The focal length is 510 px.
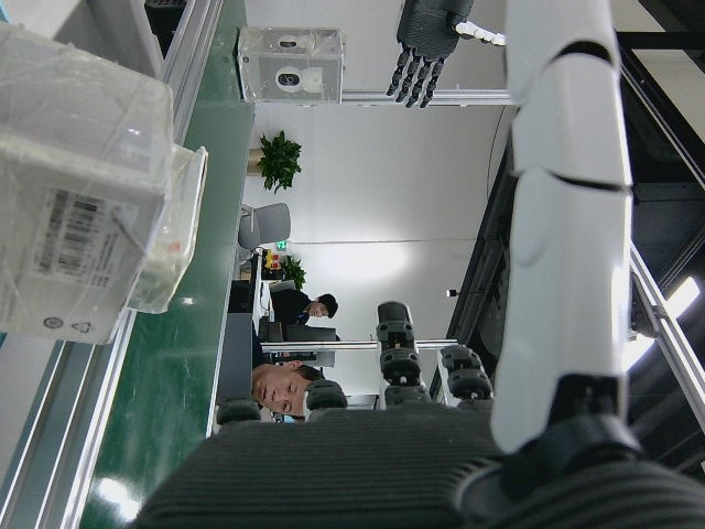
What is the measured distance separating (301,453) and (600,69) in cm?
10.0

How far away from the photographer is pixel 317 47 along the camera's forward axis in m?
0.927

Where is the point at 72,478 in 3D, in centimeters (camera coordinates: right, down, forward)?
(-15.1, 11.3, 27.3)

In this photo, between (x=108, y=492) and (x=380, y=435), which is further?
(x=108, y=492)

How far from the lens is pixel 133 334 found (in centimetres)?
36.3

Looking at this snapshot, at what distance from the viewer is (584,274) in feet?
0.289

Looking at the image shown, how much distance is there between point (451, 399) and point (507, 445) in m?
0.143

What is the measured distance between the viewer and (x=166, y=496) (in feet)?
0.273

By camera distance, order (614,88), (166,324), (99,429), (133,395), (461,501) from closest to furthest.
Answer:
(461,501) → (614,88) → (99,429) → (133,395) → (166,324)

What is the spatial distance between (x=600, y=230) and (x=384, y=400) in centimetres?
15.5

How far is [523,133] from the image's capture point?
0.384ft

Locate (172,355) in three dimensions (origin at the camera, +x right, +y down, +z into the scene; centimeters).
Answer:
(-16.0, 7.7, 45.1)

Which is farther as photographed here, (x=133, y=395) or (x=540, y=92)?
(x=133, y=395)

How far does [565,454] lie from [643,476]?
0.011 meters

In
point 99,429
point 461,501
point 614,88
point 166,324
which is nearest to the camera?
point 461,501

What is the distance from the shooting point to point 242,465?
0.299 ft

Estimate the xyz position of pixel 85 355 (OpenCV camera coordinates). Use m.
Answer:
(-0.166, 0.054, 0.315)

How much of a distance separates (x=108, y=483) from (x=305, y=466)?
284 millimetres

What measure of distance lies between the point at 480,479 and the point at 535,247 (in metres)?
0.043

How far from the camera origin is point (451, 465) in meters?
0.092

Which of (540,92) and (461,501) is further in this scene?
(540,92)

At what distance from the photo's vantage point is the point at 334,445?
0.098 m

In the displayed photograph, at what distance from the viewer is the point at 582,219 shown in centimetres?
9.0
